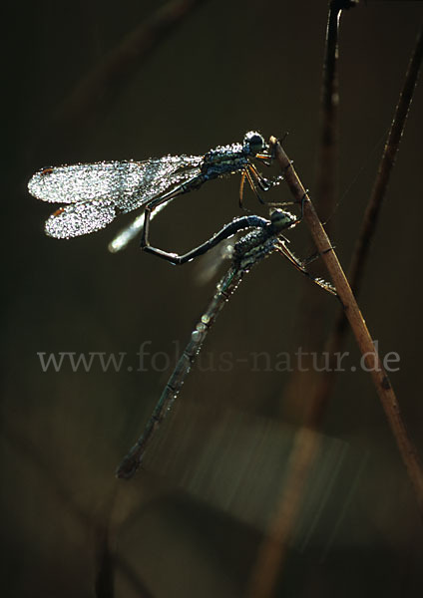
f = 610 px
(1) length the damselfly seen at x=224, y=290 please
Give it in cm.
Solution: 3.7
